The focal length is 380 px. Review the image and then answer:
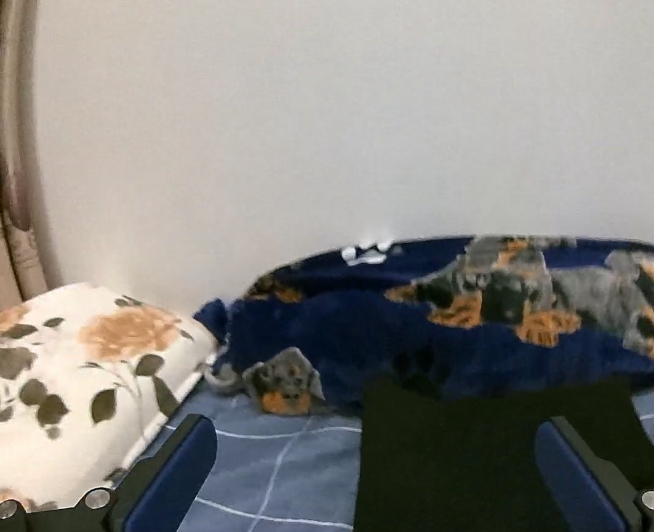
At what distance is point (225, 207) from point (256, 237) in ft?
0.238

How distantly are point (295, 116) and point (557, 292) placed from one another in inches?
17.12

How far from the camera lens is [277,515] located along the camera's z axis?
300 millimetres

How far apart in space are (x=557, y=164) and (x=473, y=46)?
212 mm

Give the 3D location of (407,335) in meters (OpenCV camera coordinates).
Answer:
(0.090, 0.077, 0.413)

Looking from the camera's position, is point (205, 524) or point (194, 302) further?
point (194, 302)

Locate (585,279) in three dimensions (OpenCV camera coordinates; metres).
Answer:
(0.325, 0.010, 0.401)

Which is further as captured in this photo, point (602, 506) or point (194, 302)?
point (194, 302)

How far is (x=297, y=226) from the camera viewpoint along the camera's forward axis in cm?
58.3

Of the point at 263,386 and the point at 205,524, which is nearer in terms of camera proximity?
the point at 205,524

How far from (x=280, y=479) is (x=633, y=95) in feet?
2.350

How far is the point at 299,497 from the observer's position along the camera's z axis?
31.8cm

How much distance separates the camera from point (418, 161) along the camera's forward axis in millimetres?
518

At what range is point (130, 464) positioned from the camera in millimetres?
380

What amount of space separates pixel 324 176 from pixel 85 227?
518mm

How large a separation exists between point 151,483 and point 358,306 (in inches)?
15.76

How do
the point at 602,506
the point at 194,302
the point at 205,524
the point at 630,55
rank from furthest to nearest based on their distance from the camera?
1. the point at 194,302
2. the point at 630,55
3. the point at 205,524
4. the point at 602,506

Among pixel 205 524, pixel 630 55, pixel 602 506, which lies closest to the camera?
pixel 602 506

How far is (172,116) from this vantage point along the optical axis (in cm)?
57.5

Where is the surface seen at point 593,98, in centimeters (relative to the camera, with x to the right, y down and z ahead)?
(38.3, -26.6, 42.5)

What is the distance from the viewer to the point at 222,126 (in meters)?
0.565

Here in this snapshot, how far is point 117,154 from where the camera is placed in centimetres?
61.5

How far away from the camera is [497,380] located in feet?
1.206
